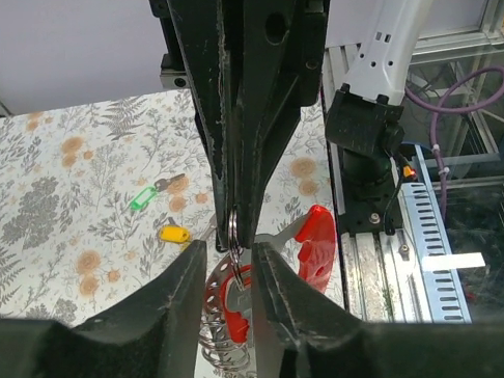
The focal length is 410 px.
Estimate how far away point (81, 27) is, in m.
0.765
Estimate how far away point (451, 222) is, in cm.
51.6
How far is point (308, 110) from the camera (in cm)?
69.3
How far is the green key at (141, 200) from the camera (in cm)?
64.2
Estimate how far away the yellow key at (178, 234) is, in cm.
63.6
